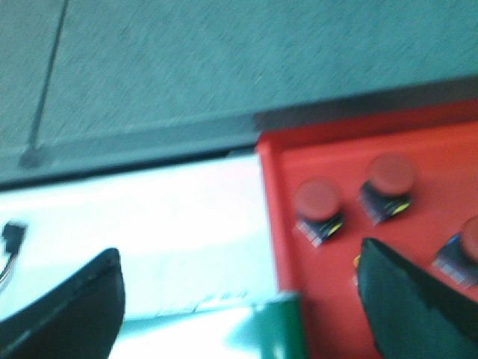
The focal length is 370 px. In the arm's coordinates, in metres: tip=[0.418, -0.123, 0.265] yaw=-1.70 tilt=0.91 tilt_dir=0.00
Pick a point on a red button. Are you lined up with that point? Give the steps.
Red button: at (317, 198)
Going straight down, the gripper lands at: (287, 339)
Offset right in the picture ≈ 0.034 m
Offset up in the picture ≈ 0.101 m
Picture right, in the arm's axes = (cos(yaw), sin(yaw)) = (cos(-1.70), sin(-1.70)) = (-0.129, -0.992)
Picture up, in the arm's axes = (-sin(yaw), cos(yaw)) = (0.992, -0.129)
Move = offset right × picture right + offset up × picture up = 0.034 × (-0.129, -0.992) + 0.101 × (0.992, -0.129) = (0.096, -0.047) m
New position = tip + move = (0.418, -0.123) + (0.096, -0.047) = (0.514, -0.170) m
Length of the move = √(0.096² + (-0.047)²) = 0.107 m
Lined up (within 0.02 m)? 0.107 ≥ 0.02, so no
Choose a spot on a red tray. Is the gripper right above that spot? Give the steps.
Red tray: at (438, 136)
Going straight down, the gripper lands at: (287, 339)
Offset right in the picture ≈ 0.169 m
Offset up in the picture ≈ 0.194 m
Picture right, in the arm's axes = (cos(yaw), sin(yaw)) = (cos(-1.70), sin(-1.70)) = (-0.129, -0.992)
Picture up, in the arm's axes = (-sin(yaw), cos(yaw)) = (0.992, -0.129)
Move = offset right × picture right + offset up × picture up = 0.169 × (-0.129, -0.992) + 0.194 × (0.992, -0.129) = (0.171, -0.193) m
New position = tip + move = (0.418, -0.123) + (0.171, -0.193) = (0.589, -0.316) m
Length of the move = √(0.171² + (-0.193)²) = 0.258 m
Lined up (within 0.02 m)? 0.258 ≥ 0.02, so no
